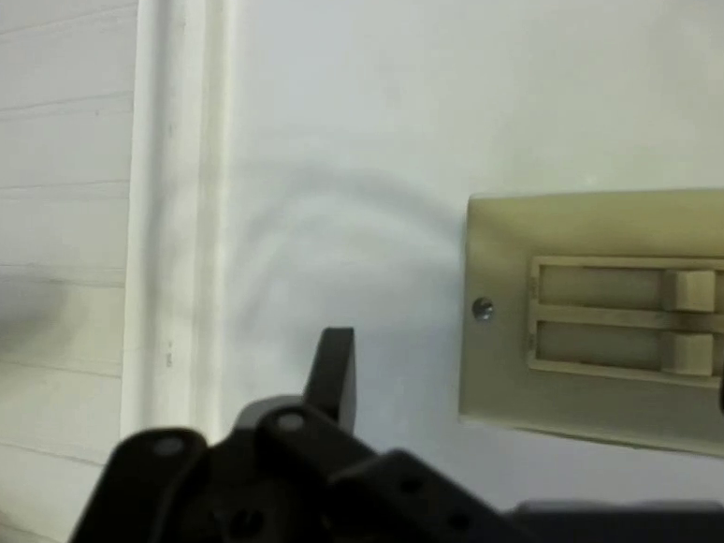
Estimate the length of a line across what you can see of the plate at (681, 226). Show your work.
Actual size ≈ 7.0 cm
Edge pixels: (680, 190), (680, 452)
Size in pixels = 452 − 190 = 262 px
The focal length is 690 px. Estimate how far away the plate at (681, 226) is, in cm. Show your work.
Distance = focal length × actual size ÷ size in pixels = 690 × 7.0 ÷ 262 = 18.4 cm
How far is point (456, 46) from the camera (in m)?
0.261
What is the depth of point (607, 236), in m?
0.193
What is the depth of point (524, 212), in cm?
20.6
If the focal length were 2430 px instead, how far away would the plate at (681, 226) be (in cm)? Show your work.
Distance = focal length × actual size ÷ size in pixels = 2430 × 7.0 ÷ 262 = 64.9 cm
